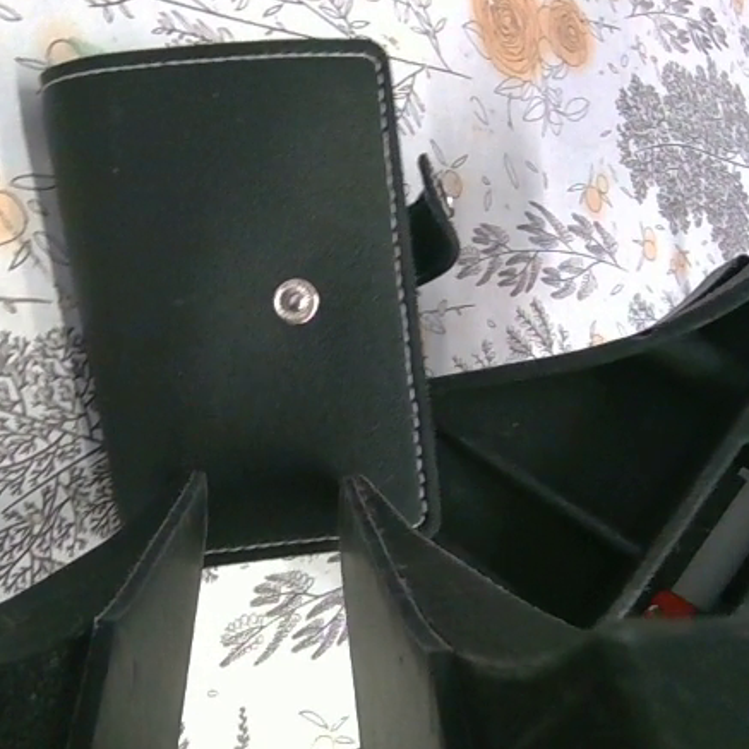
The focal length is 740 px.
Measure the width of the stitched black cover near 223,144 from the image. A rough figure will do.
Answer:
~7 centimeters
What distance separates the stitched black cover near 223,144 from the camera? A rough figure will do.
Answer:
~15 centimeters
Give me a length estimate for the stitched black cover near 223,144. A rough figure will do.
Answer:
~10 centimeters
